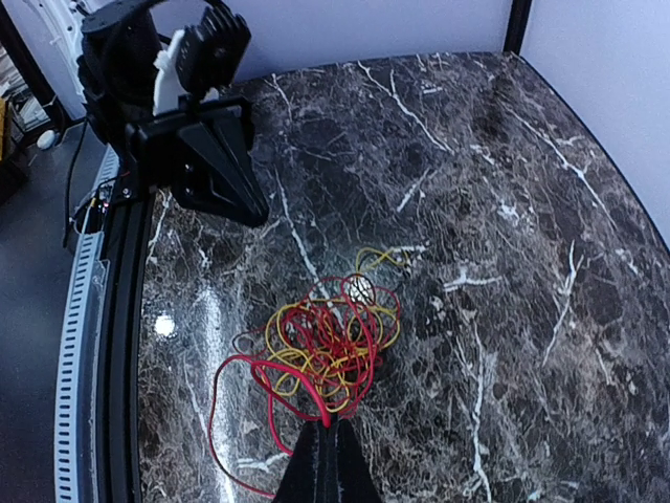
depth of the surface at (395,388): 31.6 cm.
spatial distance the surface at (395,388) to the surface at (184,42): 32.2 cm.
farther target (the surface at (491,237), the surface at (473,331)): The surface at (491,237).
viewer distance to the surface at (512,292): 35.1 cm.
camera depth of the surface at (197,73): 18.4 cm.
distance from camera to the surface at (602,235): 37.4 cm.
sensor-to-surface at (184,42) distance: 17.3 cm.
